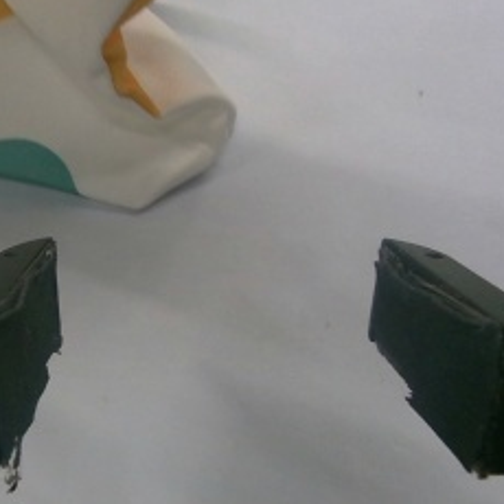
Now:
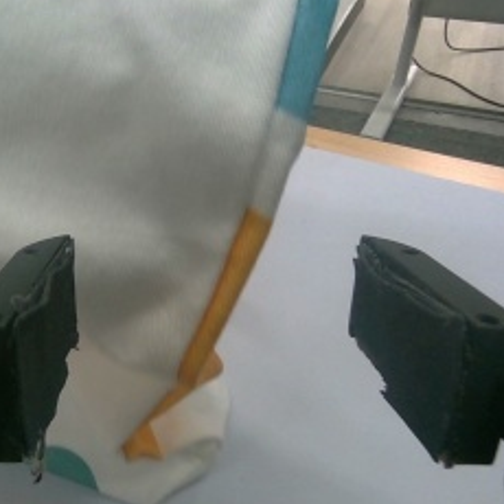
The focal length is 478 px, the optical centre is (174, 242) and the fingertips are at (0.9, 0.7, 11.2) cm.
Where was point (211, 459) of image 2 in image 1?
[218, 151]
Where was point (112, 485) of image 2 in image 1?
[96, 181]
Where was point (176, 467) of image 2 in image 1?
[176, 152]
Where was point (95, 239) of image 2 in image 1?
out of view
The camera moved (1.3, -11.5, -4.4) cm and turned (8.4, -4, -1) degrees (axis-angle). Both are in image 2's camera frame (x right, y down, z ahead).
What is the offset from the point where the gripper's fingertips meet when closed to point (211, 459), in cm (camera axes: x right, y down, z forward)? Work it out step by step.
Same point in image 1: (218, 151)
Lens distortion: small
Corrected for the turn = (218, 151) rotated by (-8.4, 4, 1) degrees = (252, 223)
Parallax in y = 223 - 459 = -236 px
Pixels from centre = 223 - 242 = -19 px
Depth = (focal length * move down - pixels from centre * move ahead) / parallax = (478 * (-11.5) - (-19) * (-4.4)) / (-236) = (-5497 - 83.6) / (-236) = -5580.6 / (-236) = 23.6 cm
Right of the camera = (x - centre x) * depth / focal length = (211 - 174) * 23.6 / 478 = 1.8 cm
Down from the camera = (y - centre y) * depth / focal length = (459 - 242) * 23.6 / 478 = 10.7 cm
From the fingertips = (right, down, depth) - fingertips = (1.8, 10.7, 23.6) - (0.9, 0.7, 11.2) = (0.9, 10.0, 12.4) cm
Between the fingers? no
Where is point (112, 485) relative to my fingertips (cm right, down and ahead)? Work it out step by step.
Same point in image 1: (96, 181)
Lens distortion: small
Corrected for the turn = (96, 181) rotated by (-8.4, 4, 1) degrees = (131, 251)
Parallax in y = 251 - 485 = -234 px
Pixels from centre = 251 - 242 = 9 px
Depth = (focal length * move down - pixels from centre * move ahead) / parallax = (478 * (-11.5) - 9 * (-4.4)) / (-234) = (-5497 - (-39.6)) / (-234) = -5457.4 / (-234) = 23.3 cm
Right of the camera = (x - centre x) * depth / focal length = (112 - 174) * 23.3 / 478 = -3.0 cm
Down from the camera = (y - centre y) * depth / focal length = (485 - 242) * 23.3 / 478 = 11.8 cm
From the fingertips = (right, down, depth) - fingertips = (-3.0, 11.8, 23.3) - (0.9, 0.7, 11.2) = (-3.9, 11.1, 12.1) cm
Between the fingers? no
